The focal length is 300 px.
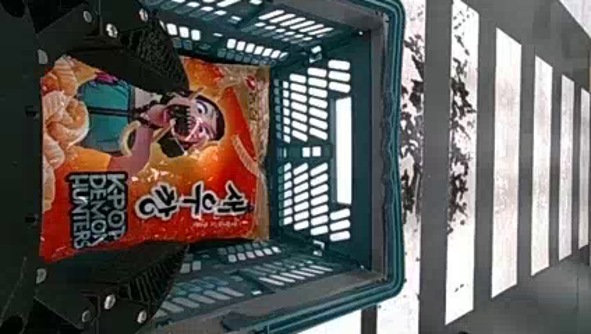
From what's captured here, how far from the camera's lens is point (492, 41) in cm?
243.6

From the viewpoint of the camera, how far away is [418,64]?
181.6cm

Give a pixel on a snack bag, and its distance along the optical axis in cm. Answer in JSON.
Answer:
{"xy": [167, 160], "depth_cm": 22.5}

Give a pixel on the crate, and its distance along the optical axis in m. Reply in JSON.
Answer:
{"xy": [395, 167], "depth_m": 0.219}

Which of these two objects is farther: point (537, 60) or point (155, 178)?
point (537, 60)

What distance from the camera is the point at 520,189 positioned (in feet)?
9.27

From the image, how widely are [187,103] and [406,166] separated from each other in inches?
66.19

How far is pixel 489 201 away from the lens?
2.43 meters

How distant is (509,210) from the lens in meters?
2.68

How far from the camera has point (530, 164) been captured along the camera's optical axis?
2.98 metres

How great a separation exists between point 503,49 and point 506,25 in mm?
219

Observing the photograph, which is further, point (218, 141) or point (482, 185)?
point (482, 185)

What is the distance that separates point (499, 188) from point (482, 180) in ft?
1.10

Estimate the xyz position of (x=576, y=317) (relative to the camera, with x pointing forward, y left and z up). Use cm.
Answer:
(404.2, -376.8, -205.4)

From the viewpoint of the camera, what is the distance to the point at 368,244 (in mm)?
231

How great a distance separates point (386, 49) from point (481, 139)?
8.303 ft

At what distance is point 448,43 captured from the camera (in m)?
2.02

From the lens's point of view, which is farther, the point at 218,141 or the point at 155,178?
the point at 218,141

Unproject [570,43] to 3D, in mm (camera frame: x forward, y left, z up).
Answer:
(3796, -3478, 1545)
